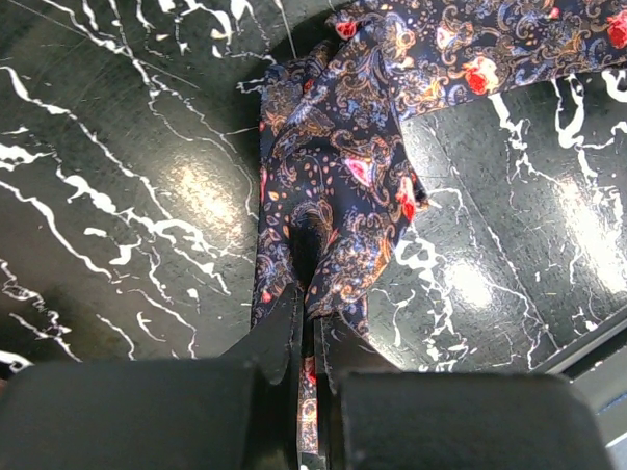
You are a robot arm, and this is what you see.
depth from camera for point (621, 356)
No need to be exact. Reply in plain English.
Along the camera's viewing axis, point (621, 356) is 36 centimetres out.
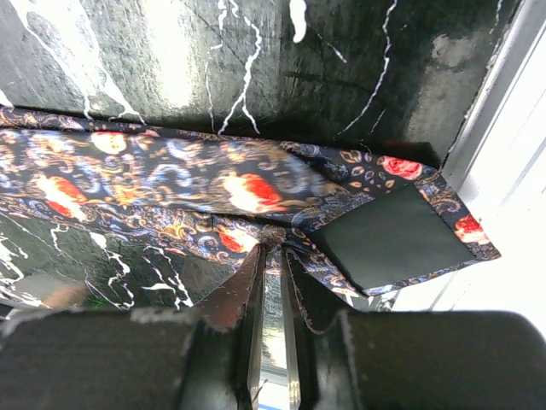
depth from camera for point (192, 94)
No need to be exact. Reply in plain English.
Along the camera's viewing axis, point (192, 94) is 11 centimetres out.
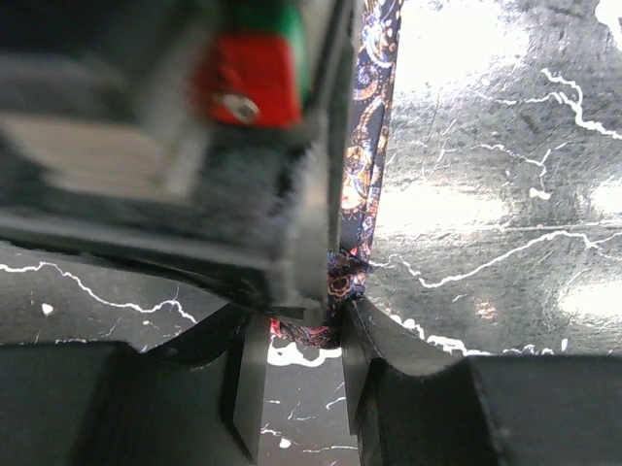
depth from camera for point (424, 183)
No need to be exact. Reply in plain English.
Along the camera's viewing axis, point (424, 183) is 14 centimetres out.
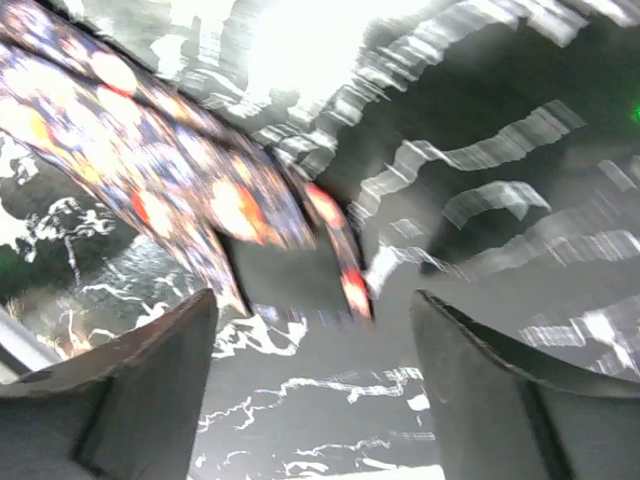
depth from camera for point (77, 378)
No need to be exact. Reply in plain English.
Along the camera's viewing axis, point (77, 378) is 7 centimetres out.
